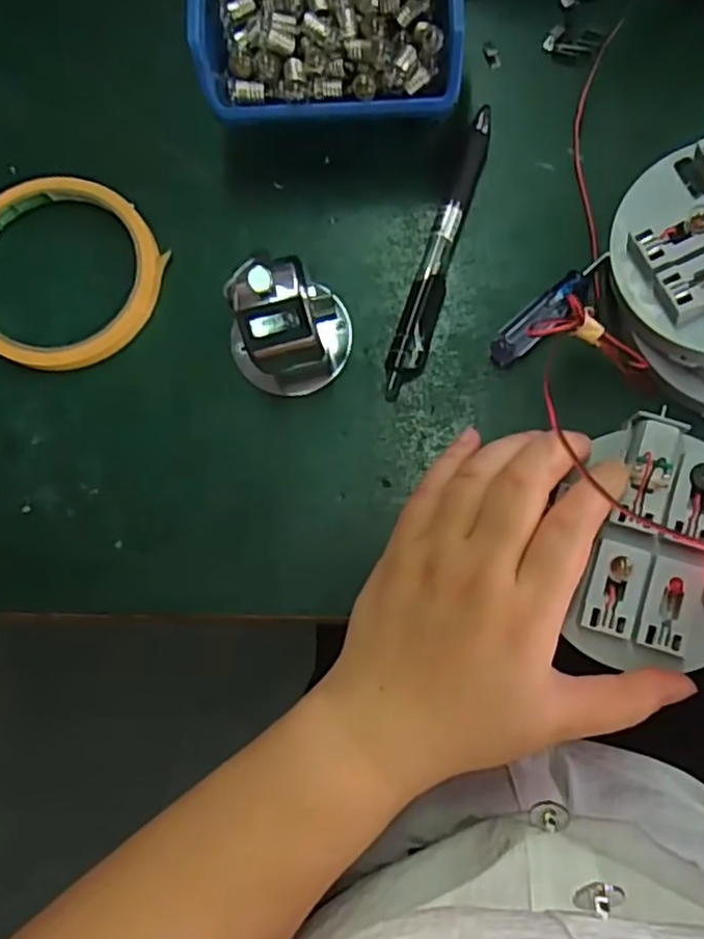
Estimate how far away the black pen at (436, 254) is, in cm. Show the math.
Edges: (490, 107), (393, 401)
Actual span parallel to the image plane ~ 14.5 cm
Span in pixels = sqrt((490 - 393)**2 + (401 - 107)**2) = 310 px
Focal length ~ 710 px
Distance = focal length * actual span / span in pixels = 710 * 14.5 / 310 = 33.2 cm
